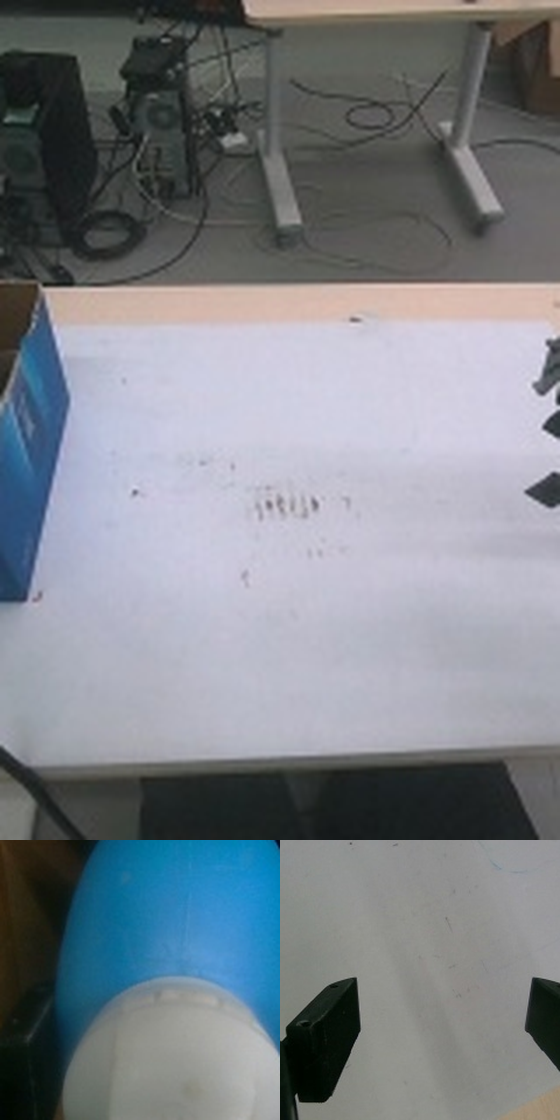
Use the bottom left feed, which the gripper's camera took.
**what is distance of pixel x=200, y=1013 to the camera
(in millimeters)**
Approximately 64 millimeters.

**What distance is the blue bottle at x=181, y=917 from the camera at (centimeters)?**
7.4 centimeters, roughly.

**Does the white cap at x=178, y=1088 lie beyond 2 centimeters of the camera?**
Yes

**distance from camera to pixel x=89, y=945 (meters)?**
Looks like 0.079 meters.

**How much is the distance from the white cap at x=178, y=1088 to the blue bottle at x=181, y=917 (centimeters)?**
Close to 3.4 centimeters.

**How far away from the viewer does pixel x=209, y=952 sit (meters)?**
Approximately 0.074 meters.

